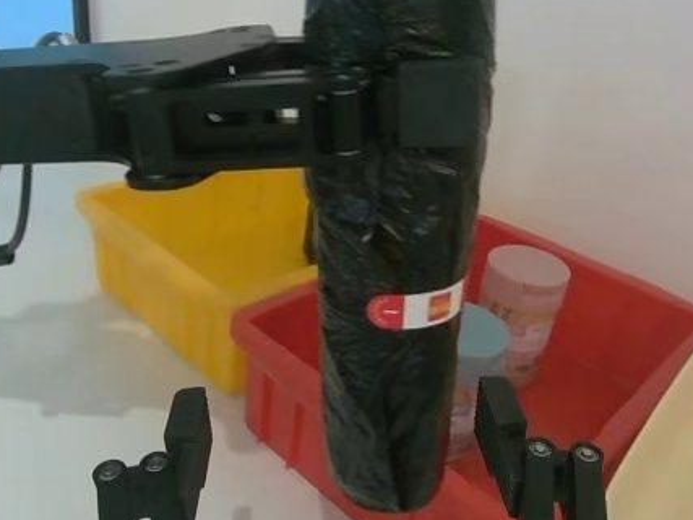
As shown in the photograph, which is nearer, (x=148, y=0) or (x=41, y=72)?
(x=41, y=72)

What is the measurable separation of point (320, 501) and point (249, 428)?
60 mm

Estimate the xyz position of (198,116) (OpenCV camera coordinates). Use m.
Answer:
(-0.031, -0.030, 0.134)

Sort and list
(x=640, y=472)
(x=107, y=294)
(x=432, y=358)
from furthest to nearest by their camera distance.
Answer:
(x=107, y=294) > (x=640, y=472) > (x=432, y=358)

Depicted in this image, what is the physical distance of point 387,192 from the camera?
143 mm

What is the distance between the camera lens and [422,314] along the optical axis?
15.8 cm

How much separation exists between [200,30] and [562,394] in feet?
1.891

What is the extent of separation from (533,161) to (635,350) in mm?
168

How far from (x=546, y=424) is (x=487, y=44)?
298 millimetres

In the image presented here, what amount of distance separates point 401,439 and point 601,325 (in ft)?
0.964

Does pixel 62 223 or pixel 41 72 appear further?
pixel 62 223

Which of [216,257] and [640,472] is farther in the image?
[216,257]

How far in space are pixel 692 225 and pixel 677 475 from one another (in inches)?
6.74

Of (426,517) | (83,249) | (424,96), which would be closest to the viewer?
(424,96)

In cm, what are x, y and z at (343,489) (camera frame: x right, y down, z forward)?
(-0.1, 6.8, 18.7)

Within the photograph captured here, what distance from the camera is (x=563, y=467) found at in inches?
5.90

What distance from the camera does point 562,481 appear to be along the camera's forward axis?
0.148 m

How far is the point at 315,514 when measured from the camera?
0.307 meters

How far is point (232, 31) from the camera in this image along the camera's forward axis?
188mm

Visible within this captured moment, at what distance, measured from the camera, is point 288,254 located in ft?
1.730

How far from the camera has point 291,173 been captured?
1.790 ft

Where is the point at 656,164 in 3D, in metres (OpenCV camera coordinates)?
(0.212, -0.065, 0.444)

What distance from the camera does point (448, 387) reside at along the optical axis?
17.4 cm
